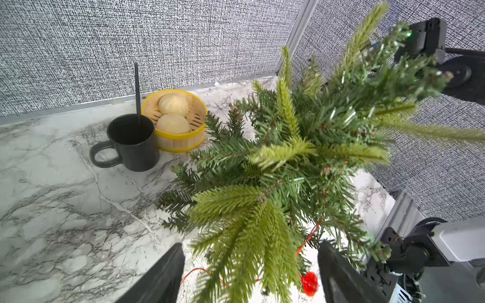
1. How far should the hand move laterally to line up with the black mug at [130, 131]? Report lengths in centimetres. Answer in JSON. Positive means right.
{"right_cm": -25}
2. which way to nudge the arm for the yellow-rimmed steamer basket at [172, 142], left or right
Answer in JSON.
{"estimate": "left"}
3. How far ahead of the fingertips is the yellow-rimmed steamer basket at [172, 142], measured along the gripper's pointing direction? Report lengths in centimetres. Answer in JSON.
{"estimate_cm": 32}
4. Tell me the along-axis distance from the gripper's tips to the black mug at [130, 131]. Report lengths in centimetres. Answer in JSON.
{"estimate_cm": 28}
